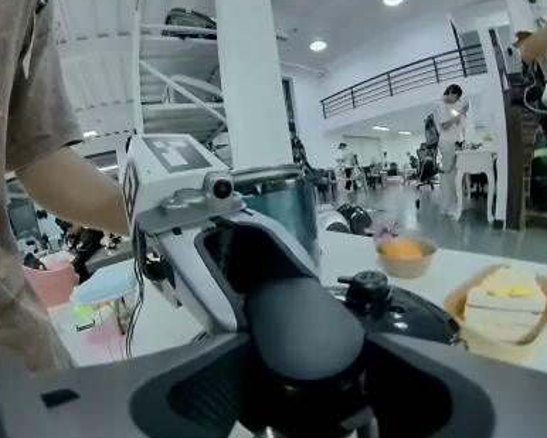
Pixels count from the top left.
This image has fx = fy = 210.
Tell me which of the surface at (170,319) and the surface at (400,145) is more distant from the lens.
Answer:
surface at (400,145)
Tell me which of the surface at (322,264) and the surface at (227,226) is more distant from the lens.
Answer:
surface at (322,264)
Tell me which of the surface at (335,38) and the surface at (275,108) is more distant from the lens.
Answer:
surface at (335,38)
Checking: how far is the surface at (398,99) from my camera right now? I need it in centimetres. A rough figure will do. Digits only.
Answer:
502
